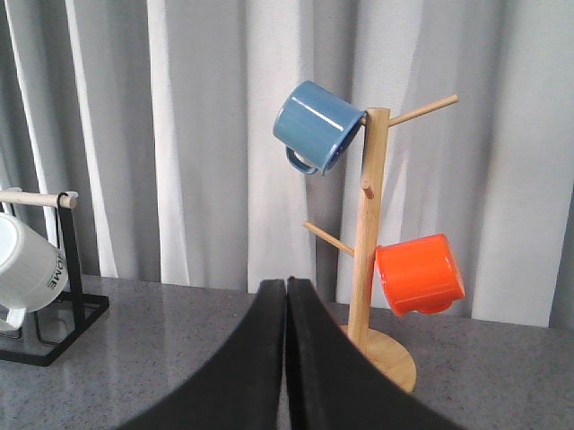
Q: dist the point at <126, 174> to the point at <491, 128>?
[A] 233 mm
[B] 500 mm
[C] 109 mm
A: B
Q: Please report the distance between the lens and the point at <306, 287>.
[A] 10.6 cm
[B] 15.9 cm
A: A
